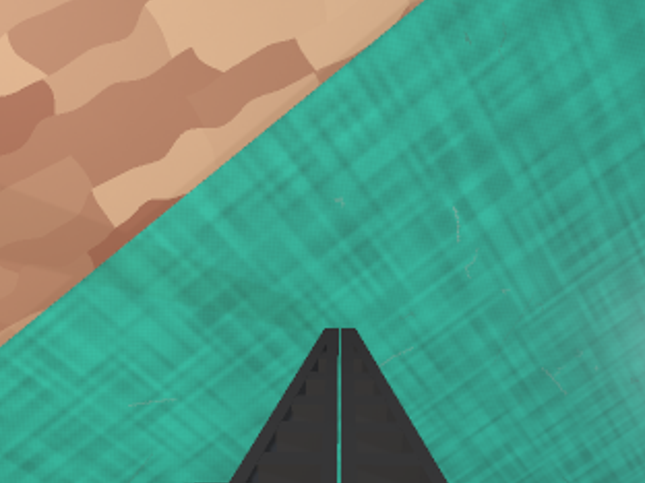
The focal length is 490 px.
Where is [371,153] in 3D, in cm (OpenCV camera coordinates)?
(1.3, -2.3, 13.5)

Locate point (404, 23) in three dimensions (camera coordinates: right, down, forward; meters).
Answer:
(0.020, -0.053, 0.127)

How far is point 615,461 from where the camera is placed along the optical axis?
18.6cm

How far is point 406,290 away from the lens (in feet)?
0.488

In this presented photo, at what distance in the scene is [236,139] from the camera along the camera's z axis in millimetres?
130

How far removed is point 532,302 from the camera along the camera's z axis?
6.19 inches

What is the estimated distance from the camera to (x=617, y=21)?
0.135 meters

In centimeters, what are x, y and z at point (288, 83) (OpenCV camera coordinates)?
(-0.8, -3.8, 12.8)

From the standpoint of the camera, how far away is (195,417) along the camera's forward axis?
151 millimetres

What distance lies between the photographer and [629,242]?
6.14 inches

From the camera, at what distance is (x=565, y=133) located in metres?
0.142

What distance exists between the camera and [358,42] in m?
0.128

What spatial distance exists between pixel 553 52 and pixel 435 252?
6.1 cm
